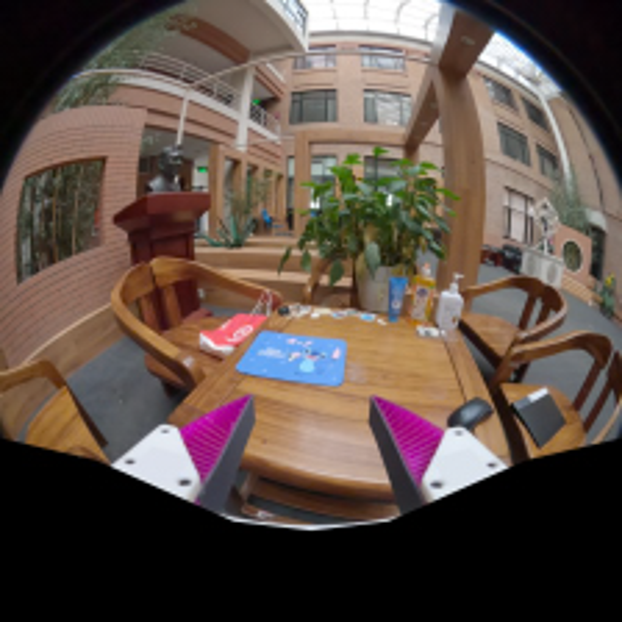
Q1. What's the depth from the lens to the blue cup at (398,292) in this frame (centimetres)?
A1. The camera is 79.9 centimetres from the blue cup at (398,292).

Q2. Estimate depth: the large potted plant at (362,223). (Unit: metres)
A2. Approximately 1.148 metres.

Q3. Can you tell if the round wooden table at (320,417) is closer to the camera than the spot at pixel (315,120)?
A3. Yep

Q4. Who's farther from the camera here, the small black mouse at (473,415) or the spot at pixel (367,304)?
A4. The spot at pixel (367,304) is the more distant one.

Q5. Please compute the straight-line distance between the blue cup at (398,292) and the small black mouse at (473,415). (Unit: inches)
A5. Around 20.0 inches, point to point.

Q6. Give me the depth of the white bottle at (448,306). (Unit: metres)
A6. It's 0.750 metres away.

